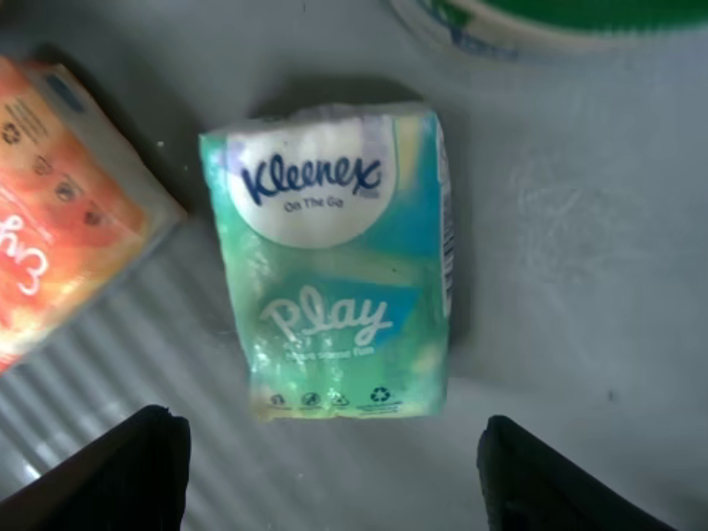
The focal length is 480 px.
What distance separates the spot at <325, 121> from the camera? 9.9 centimetres
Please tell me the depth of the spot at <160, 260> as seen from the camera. 14.1 centimetres
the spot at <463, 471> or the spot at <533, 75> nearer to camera the spot at <533, 75>
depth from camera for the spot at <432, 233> 10.6 centimetres
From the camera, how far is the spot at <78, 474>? 6.4 centimetres
